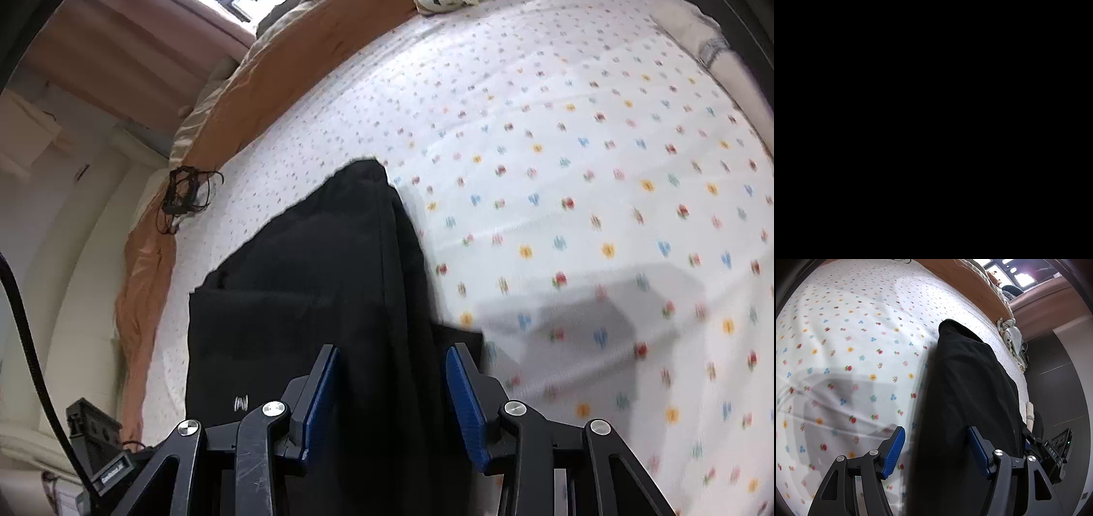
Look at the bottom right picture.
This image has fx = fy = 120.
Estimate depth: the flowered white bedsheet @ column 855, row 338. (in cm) It's about 11.0cm away.
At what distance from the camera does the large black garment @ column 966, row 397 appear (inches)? Roughly 5.2in.
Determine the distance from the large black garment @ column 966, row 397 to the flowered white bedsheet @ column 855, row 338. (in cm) 14.9cm
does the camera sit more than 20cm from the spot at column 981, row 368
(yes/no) no
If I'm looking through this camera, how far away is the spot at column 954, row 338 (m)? Looks like 0.165m.
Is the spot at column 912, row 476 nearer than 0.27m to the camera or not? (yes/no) yes
